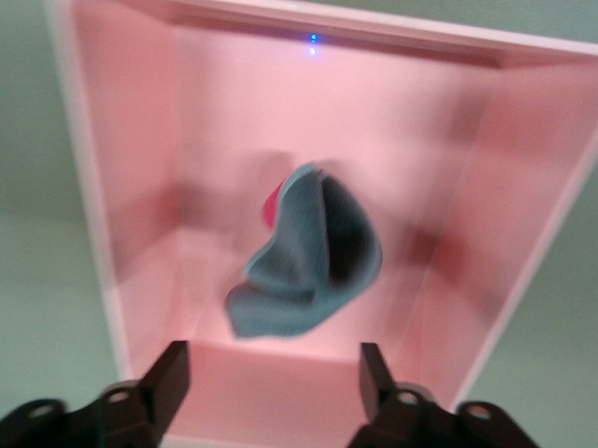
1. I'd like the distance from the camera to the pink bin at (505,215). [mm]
about 219 millimeters
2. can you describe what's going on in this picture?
a gripper with two black fingers is held over a pink bin on a pale green surface. inside the bin there's a crumpled blue-grey cloth with a bit of something bright pink poking out behind it. the picture is a little blurry.
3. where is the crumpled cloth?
in the pink bin
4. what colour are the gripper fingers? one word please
black
